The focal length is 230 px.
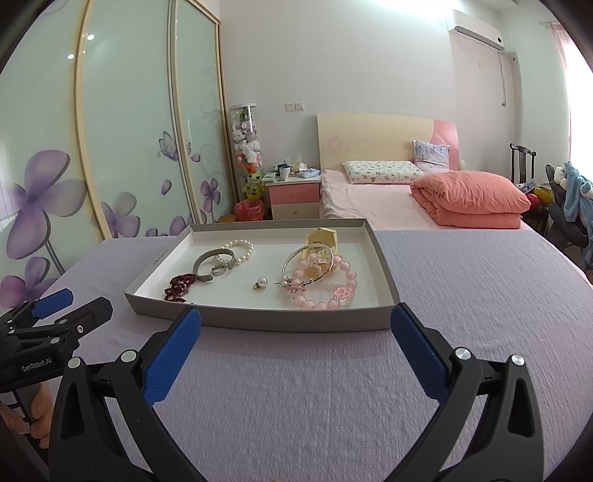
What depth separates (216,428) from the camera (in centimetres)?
12.8

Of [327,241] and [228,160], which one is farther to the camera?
[228,160]

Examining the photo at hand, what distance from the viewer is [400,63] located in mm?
1568

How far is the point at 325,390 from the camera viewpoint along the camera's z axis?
160 mm

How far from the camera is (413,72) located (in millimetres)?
1592

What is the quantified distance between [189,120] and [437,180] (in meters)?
1.671

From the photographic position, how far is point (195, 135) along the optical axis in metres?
1.466

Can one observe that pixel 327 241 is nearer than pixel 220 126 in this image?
Yes

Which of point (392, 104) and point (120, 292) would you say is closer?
point (120, 292)

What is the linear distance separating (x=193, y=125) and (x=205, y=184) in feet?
1.576

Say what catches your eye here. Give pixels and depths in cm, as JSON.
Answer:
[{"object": "jewelry tray", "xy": [259, 321], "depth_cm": 21.3}, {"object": "cloth", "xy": [333, 389], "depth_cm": 16.0}]

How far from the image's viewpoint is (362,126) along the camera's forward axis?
188.1 centimetres

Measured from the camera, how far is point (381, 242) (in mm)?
365

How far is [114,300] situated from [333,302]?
328 millimetres

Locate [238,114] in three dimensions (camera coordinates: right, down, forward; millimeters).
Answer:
(-523, -1164, 1826)

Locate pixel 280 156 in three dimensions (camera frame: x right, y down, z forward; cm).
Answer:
(-15.5, -82.4, 213.6)

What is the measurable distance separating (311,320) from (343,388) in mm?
72

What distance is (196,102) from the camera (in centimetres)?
142.1
